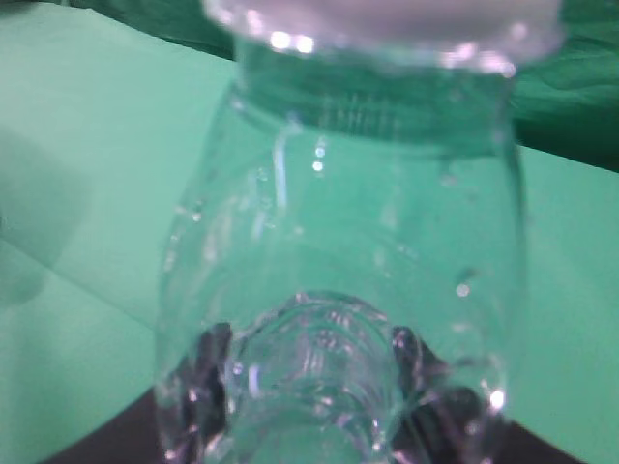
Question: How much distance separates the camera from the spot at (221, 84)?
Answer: About 53.0 cm

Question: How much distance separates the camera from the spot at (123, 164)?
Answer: About 39.1 cm

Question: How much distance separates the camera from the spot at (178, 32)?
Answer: About 66.5 cm

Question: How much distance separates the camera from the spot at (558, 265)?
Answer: About 31.6 cm

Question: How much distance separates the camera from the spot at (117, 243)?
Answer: About 31.5 cm

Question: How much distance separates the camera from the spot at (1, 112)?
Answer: About 45.7 cm

